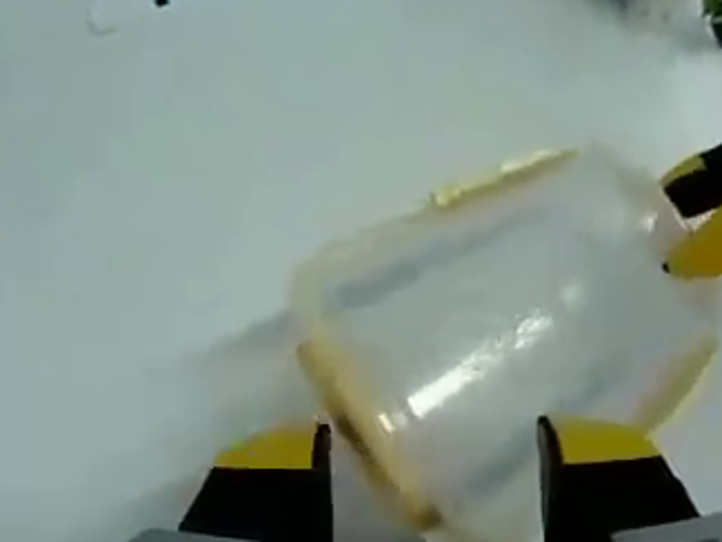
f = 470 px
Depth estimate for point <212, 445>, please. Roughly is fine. Estimated at 17 centimeters.
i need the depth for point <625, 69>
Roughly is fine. It's 38 centimeters away.
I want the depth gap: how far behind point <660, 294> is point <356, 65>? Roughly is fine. It's 12 centimeters farther away.
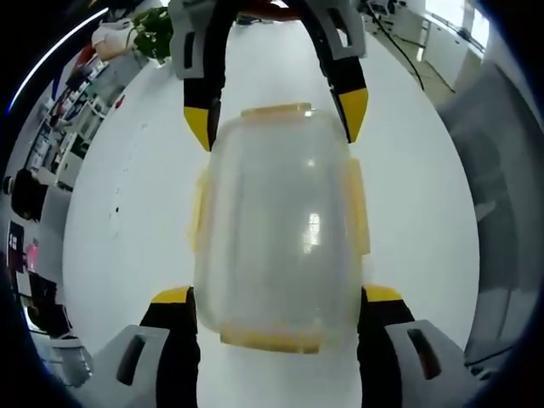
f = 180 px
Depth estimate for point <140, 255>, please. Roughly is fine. Estimated at 20 centimeters.
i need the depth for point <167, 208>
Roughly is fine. It's 22 centimeters away.
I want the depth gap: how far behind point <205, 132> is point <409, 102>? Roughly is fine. It's 8 centimeters farther away.
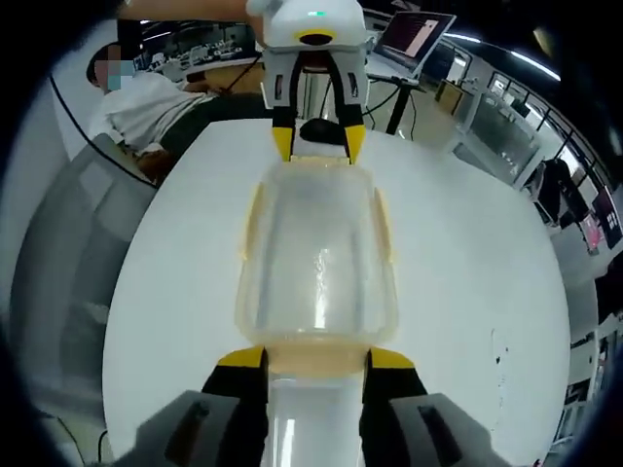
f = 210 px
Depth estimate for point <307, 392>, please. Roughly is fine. Estimated at 17 centimeters.
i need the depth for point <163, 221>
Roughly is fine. It's 25 centimeters away.
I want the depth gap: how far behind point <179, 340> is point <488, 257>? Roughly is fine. It's 9 centimeters farther away.
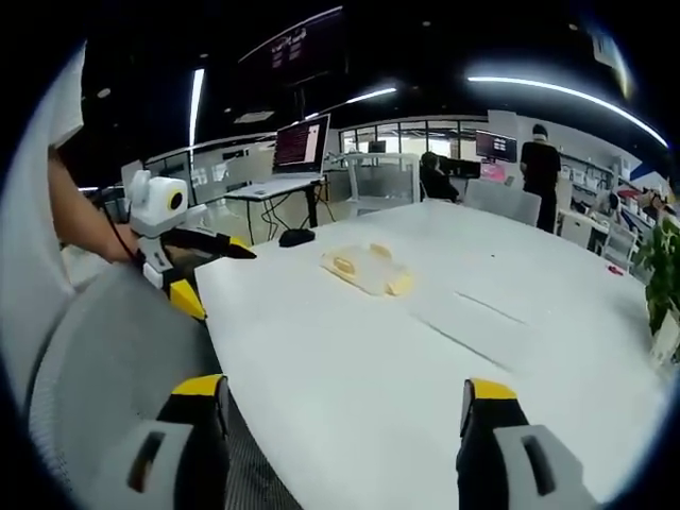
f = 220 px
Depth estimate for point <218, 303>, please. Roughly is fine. Estimated at 36 centimeters.
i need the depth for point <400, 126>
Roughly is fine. It's 450 centimeters away.
